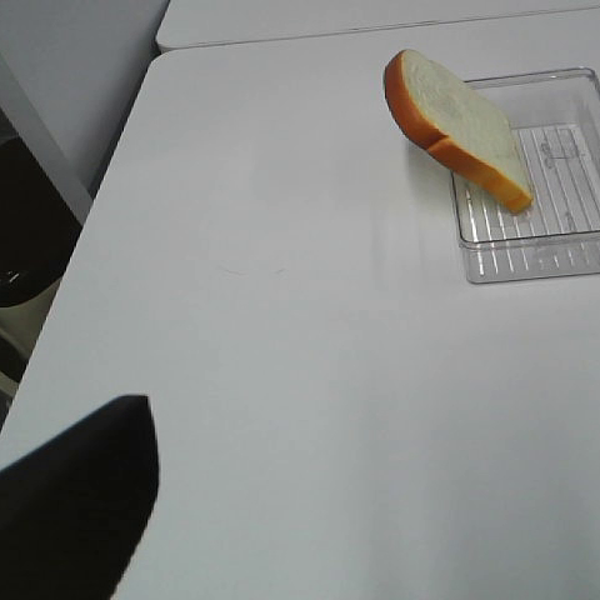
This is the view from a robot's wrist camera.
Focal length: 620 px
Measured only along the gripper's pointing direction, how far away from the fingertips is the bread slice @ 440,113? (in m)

About 0.352 m.

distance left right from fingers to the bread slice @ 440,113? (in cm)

It's 4.4 cm to the right.

